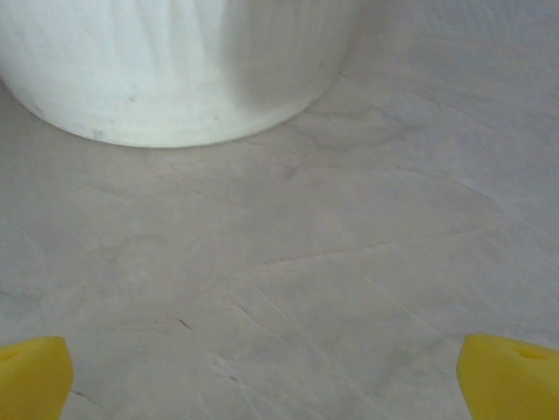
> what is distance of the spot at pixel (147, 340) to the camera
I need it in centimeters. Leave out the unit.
13.8
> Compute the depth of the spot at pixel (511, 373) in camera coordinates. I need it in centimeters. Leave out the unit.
7.6
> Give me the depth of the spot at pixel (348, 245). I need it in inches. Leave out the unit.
6.7
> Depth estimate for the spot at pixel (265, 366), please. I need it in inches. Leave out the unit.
5.4
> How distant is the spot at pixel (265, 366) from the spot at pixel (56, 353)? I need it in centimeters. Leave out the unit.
7.1
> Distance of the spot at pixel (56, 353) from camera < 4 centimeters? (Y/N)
N
